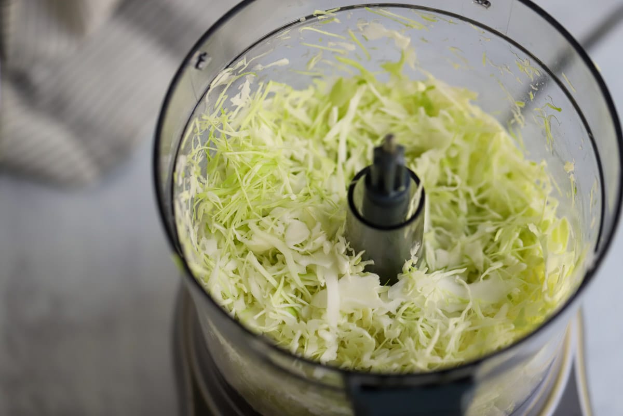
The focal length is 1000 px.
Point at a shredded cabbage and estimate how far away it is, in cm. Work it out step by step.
Location: (304, 209)
Endpoints: (179, 174), (572, 271)
Span in pixels = sqrt((572 - 179)^2 + (271 - 174)^2) = 405 px
True span: about 17.5 cm
Depth = focal length * true span / span in pixels = 1000 * 17.5 / 405 = 43.2 cm
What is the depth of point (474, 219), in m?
0.452
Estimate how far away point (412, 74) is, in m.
0.473
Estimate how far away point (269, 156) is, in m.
0.442
